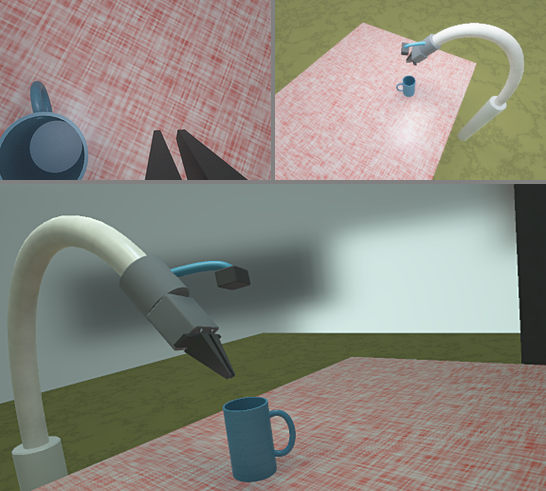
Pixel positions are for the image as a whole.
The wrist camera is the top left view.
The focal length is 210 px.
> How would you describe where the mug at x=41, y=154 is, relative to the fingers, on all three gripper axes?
left by 12.0 centimetres; down by 11.9 centimetres; forward by 10.0 centimetres
